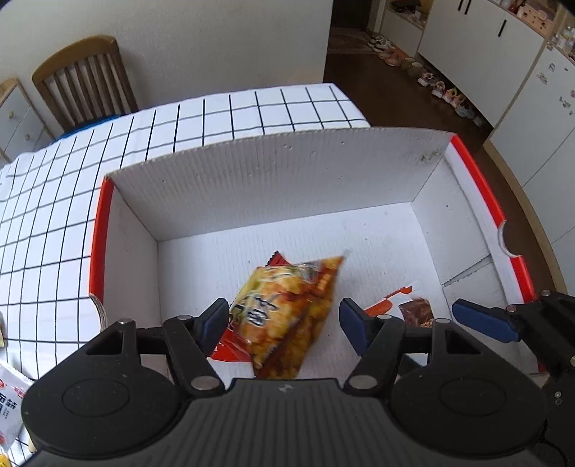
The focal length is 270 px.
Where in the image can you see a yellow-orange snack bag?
(288, 316)

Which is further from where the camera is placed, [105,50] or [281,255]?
[105,50]

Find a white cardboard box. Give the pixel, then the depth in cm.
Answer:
(280, 172), 19.5 cm

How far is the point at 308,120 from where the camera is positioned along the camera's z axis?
32.2 cm

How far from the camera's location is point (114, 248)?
0.15 m

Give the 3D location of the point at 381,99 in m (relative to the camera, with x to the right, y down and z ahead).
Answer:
(0.648, -0.934, 1.538)

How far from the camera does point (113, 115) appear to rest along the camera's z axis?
792mm

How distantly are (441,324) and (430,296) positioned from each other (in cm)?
16.4

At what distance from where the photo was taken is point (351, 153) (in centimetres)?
19.1

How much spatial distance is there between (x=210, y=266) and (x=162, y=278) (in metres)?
0.05

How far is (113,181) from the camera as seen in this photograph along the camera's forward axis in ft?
0.51

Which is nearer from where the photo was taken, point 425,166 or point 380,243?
point 425,166

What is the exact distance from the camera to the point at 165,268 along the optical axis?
0.758 feet

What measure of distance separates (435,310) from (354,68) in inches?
81.75

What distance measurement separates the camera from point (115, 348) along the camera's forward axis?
77 millimetres

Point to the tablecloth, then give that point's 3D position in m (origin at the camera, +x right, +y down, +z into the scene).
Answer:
(53, 215), at (-0.303, -0.031, 0.255)

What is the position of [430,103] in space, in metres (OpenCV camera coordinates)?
(1.069, -0.996, 1.575)

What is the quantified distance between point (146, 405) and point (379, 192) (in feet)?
0.80

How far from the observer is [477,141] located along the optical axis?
141.3cm

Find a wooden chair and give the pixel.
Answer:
[86,83]

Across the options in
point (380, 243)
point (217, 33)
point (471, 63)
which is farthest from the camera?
point (471, 63)

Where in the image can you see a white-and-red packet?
(10,402)
